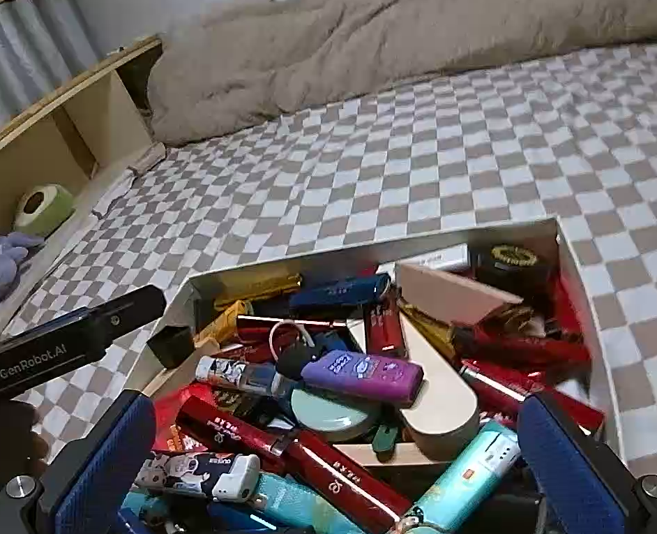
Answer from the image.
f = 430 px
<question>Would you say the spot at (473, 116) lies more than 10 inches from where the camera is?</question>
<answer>yes</answer>
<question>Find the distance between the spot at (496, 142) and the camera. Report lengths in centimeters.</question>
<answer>It's about 55 centimeters away.</answer>
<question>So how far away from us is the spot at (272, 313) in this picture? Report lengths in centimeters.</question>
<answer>It's 31 centimeters away.</answer>
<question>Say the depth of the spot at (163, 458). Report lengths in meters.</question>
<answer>The camera is 0.21 meters from the spot at (163, 458).</answer>
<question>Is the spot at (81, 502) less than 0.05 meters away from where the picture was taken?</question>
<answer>no</answer>
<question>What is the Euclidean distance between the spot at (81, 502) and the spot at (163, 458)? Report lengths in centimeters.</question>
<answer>16 centimeters</answer>
